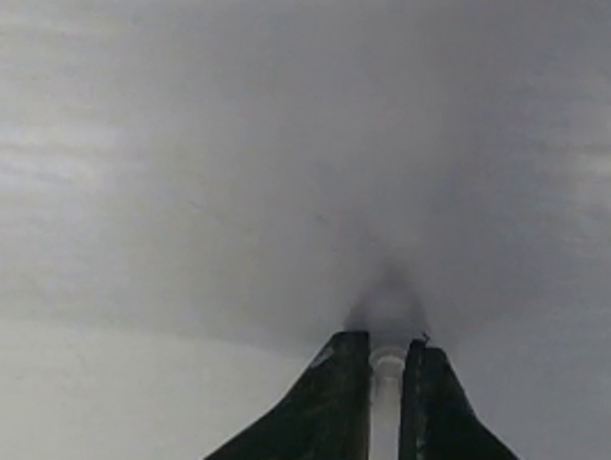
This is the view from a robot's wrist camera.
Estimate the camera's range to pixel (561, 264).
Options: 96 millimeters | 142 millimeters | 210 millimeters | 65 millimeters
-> 142 millimeters
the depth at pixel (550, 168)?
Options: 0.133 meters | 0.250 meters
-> 0.133 meters
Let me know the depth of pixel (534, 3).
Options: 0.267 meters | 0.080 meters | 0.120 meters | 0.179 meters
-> 0.120 meters
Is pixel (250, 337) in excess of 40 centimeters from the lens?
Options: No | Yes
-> No
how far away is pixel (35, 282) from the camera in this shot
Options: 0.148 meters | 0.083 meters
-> 0.148 meters
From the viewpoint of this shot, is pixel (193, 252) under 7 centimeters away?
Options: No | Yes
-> No
